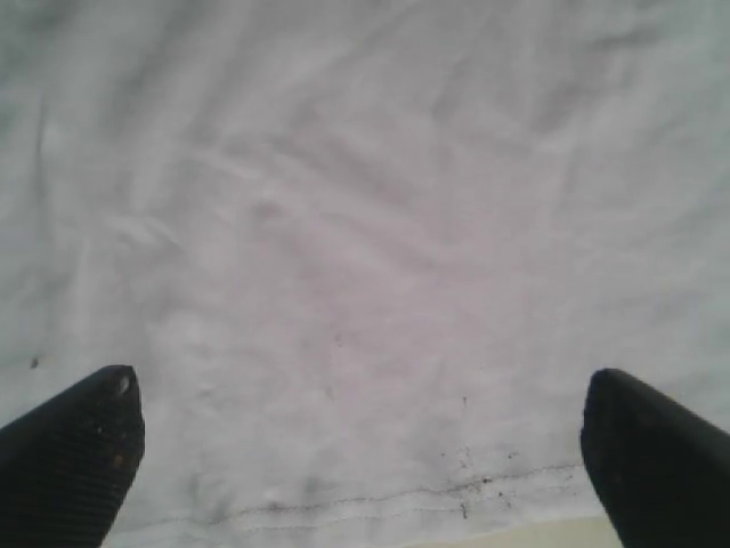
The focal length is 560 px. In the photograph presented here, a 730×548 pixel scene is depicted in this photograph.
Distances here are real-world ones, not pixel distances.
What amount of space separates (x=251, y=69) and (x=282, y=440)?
126mm

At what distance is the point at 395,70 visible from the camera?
0.579 feet

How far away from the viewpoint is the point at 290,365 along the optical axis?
195 mm

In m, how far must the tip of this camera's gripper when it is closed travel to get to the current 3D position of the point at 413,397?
0.078

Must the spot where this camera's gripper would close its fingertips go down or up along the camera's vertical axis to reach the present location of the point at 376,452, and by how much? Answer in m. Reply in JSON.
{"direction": "down", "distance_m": 0.038}

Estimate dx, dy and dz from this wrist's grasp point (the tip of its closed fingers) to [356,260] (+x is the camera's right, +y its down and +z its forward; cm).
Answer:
(-0.2, -2.9, 6.7)

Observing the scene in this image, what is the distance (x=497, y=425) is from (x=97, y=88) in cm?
17.3

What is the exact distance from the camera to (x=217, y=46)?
179 mm

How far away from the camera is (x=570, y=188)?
0.585ft

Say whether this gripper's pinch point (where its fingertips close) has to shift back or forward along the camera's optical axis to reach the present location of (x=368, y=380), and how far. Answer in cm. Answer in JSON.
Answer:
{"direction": "forward", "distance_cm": 7.4}

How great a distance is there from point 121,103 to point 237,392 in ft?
0.342

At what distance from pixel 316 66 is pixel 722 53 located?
0.122 m

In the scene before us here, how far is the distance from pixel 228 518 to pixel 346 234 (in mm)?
112

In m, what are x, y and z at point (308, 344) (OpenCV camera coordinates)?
(-0.019, 0.031, 0.193)

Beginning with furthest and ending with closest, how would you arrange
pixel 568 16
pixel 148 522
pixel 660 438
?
pixel 148 522
pixel 568 16
pixel 660 438

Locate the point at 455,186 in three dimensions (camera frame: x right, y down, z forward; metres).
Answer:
(0.030, -0.021, 0.181)

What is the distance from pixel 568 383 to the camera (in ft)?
0.620

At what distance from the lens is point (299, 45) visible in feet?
0.582

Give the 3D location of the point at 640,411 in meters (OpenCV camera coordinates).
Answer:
(0.049, 0.028, 0.099)

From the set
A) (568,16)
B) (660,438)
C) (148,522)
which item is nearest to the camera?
(660,438)

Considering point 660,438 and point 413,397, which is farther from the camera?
point 413,397

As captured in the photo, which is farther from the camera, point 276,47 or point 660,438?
point 276,47

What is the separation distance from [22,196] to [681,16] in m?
0.217

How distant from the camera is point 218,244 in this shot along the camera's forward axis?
0.190m

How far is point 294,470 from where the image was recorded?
0.201m

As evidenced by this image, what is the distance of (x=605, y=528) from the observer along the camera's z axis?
19.6cm
